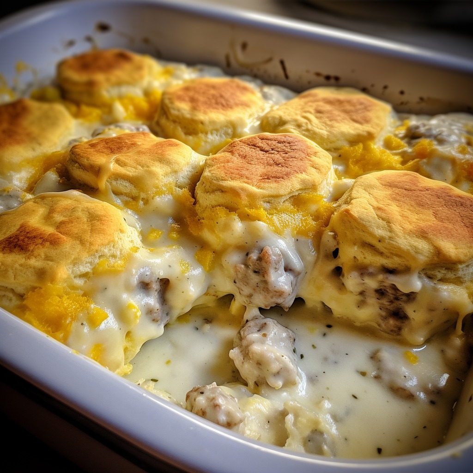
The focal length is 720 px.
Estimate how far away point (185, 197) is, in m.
0.346
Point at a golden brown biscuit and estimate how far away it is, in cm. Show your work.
Pixel: (133, 165)
Edge pixels: (65, 163), (201, 166)
Size in pixels = √((201 − 65)² + (166 − 163)²) = 136 px
Physical size ≈ 6.6 cm
Depth = focal length × physical size / size in pixels = 720 × 6.6 / 136 = 34.9 cm
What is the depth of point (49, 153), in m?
0.394
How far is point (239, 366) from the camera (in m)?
0.322
